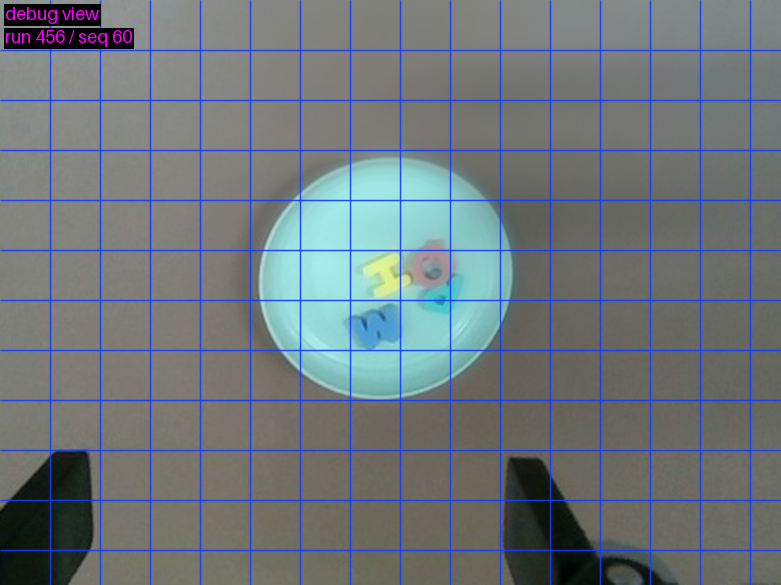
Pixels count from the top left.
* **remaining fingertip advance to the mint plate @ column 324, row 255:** 40.2 centimetres
